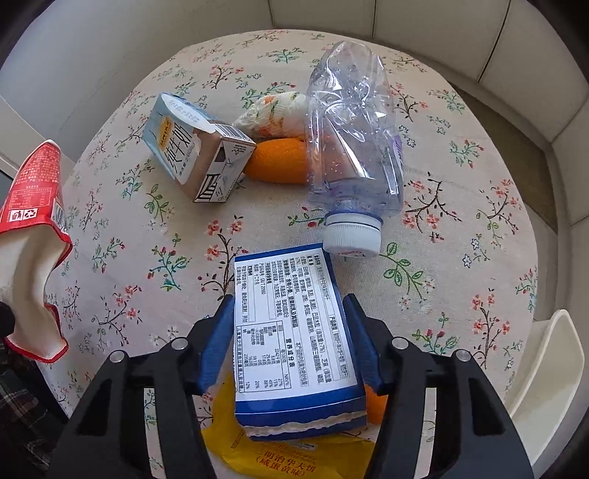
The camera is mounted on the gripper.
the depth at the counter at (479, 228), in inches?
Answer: around 5.3in
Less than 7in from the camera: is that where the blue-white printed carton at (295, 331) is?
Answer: yes
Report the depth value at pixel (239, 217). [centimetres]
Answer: around 15.9cm
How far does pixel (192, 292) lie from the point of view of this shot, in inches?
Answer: around 5.8in
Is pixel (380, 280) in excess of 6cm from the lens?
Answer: yes
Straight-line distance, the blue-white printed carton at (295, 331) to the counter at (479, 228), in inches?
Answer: around 6.4in
